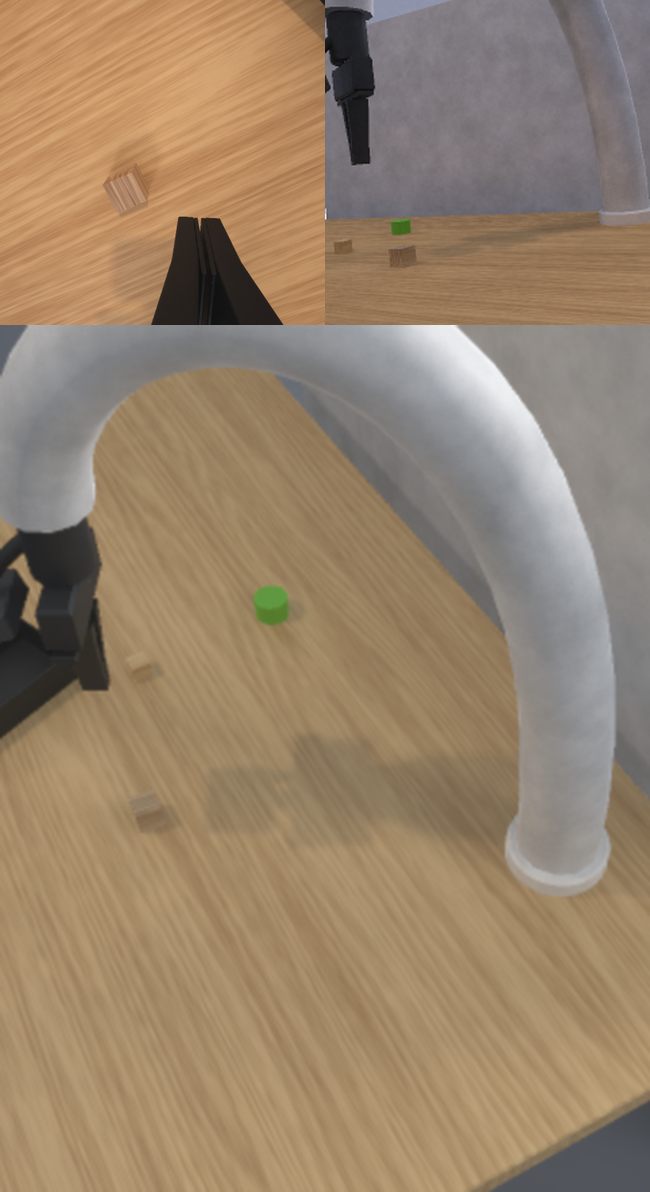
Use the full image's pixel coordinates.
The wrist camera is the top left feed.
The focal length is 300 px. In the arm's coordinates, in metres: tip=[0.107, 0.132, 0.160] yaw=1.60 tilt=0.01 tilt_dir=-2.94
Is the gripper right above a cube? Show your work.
Cube: pixel (126, 187)
Spot straight below the gripper: (183, 149)
Error right in the image ≈ -0.042 m
Error up in the image ≈ -0.024 m
Image right, in the arm's axes = (cos(yaw), sin(yaw)) = (cos(1.60), sin(1.60)) = (-0.029, 1.000)
Image up, in the arm's axes = (-sin(yaw), cos(yaw)) = (-1.000, -0.029)
Move = error right × image right + error up × image up = -0.042 × (-0.029, 1.000) + (-0.024) × (-1.000, -0.029) = (0.025, -0.041) m
Target = tip + move = (0.107, 0.132) + (0.025, -0.041) = (0.132, 0.091) m
Length of the move = √(0.025² + (-0.041)²) = 0.048 m
Lined up (within 0.02 m)? 0.048 ≥ 0.02, so no
